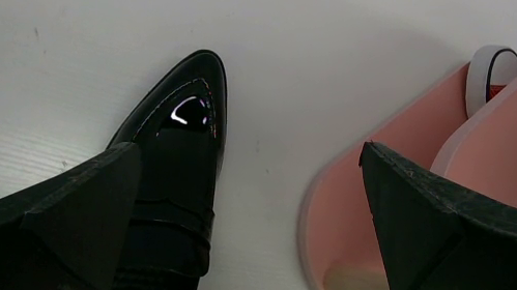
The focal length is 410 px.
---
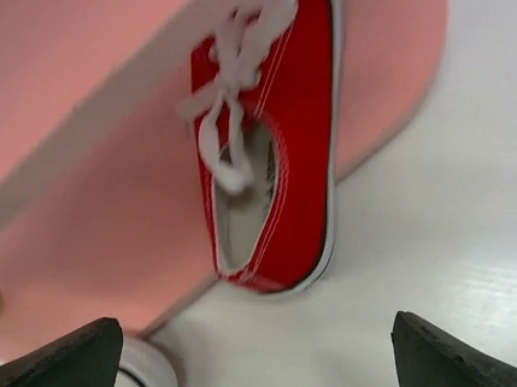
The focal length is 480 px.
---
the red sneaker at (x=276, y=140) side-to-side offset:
8 mm right.
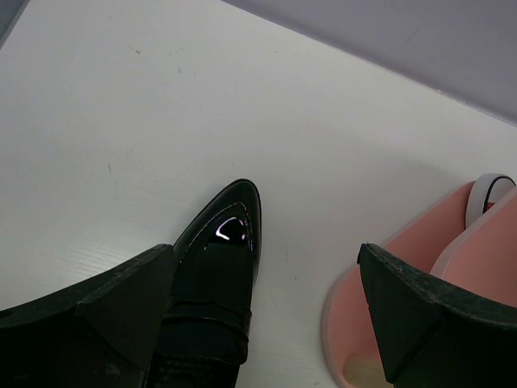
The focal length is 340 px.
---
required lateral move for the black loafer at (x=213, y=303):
Left.
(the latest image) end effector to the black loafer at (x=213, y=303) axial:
39 mm.
